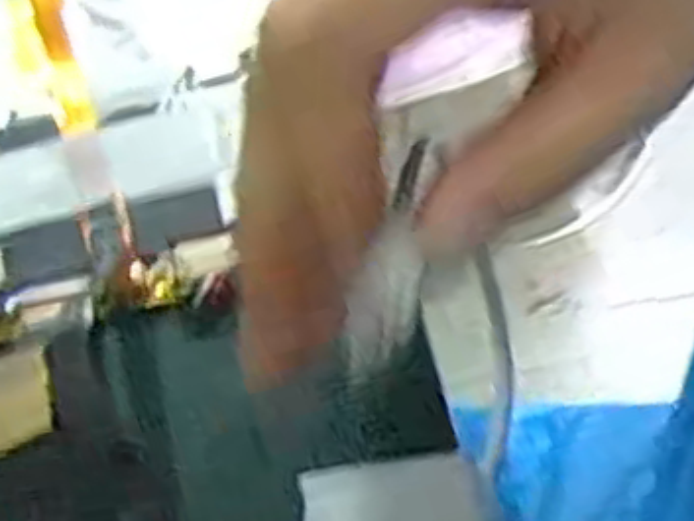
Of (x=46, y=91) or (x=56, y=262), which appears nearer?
(x=56, y=262)

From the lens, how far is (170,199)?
9.99 inches

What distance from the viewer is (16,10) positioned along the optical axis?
28.7 centimetres

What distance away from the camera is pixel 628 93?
0.633 ft

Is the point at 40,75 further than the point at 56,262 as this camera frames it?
Yes

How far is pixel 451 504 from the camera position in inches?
8.79

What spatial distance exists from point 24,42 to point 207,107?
50 millimetres

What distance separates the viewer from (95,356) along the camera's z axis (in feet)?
0.788

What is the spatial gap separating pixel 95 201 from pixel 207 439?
5.5 centimetres

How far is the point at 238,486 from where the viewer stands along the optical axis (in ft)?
0.747

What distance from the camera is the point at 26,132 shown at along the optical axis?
26.8 centimetres

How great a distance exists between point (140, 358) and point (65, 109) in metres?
0.065

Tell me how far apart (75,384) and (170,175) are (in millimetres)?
48

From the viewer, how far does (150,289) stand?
245 mm

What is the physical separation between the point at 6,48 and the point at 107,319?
79 millimetres

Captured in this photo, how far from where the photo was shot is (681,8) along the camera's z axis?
19.3 centimetres

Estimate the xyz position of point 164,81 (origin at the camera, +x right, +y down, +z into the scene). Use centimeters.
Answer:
(-4.1, -4.0, 27.5)

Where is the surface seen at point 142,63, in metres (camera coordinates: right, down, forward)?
(-0.047, -0.045, 0.278)

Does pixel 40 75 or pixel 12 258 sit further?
pixel 40 75

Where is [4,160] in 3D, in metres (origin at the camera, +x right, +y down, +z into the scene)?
(-0.073, -0.021, 0.261)
